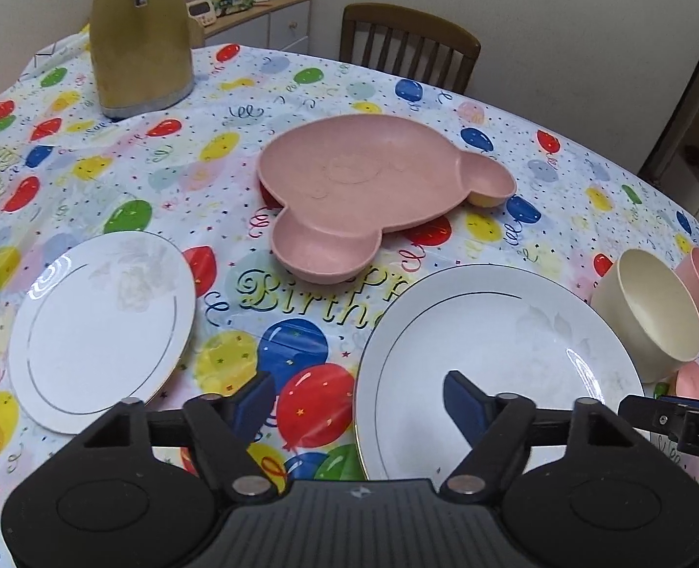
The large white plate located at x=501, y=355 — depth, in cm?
22.7 cm

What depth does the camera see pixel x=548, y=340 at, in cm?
23.4 cm

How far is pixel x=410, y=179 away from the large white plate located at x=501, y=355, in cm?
18.6 cm

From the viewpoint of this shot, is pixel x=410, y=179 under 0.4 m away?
yes

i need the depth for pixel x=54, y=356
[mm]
182 mm

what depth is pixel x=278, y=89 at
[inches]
16.9 in

